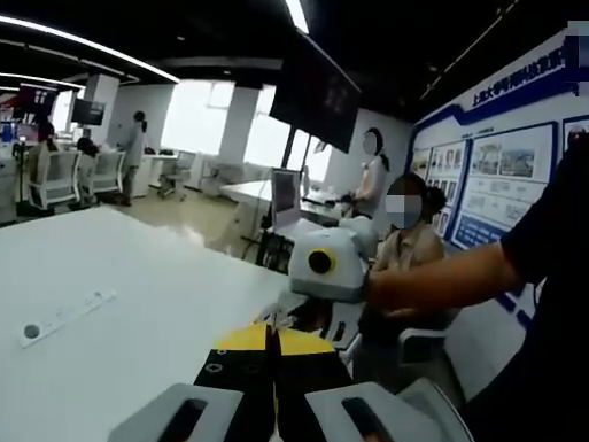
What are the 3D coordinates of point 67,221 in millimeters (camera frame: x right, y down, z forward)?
(-904, 12, 655)

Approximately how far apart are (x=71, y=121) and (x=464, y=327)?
483.5 cm

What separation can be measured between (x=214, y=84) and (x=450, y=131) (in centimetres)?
485.7

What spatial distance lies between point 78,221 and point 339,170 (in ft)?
14.441

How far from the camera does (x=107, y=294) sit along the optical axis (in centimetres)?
43.6

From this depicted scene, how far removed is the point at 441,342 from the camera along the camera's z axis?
0.908 meters

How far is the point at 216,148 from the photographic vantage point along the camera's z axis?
4.923 metres

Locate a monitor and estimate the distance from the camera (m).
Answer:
[285,196], 1.015 m

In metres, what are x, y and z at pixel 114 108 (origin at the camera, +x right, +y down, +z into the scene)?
(-5.005, -3.157, 4.894)

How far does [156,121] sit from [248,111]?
2.380 meters

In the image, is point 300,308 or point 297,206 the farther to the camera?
point 297,206

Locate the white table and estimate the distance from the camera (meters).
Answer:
(130,268), 0.578 meters

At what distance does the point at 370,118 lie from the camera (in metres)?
4.379

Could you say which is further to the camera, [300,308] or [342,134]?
[342,134]

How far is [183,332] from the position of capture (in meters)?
0.438

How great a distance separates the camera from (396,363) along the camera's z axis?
931mm

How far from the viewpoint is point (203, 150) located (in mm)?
4954

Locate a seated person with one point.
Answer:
(407,237)

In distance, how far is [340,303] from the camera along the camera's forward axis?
0.226 meters

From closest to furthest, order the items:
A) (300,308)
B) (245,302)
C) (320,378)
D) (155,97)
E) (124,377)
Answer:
(320,378) < (300,308) < (124,377) < (245,302) < (155,97)
